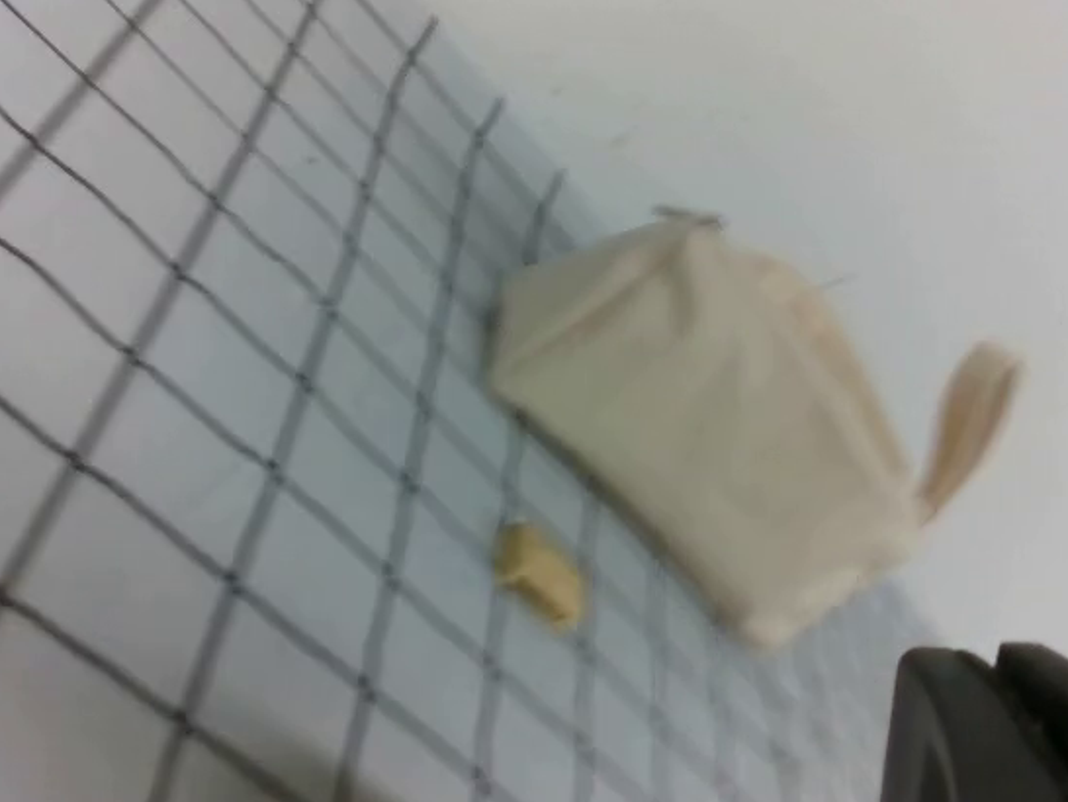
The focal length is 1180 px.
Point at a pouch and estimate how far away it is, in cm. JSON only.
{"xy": [707, 421], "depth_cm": 45.7}
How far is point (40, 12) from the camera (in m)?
0.34
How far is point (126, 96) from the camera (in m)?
0.35
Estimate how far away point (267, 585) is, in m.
0.31
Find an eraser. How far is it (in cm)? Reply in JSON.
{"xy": [540, 576], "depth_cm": 41.2}
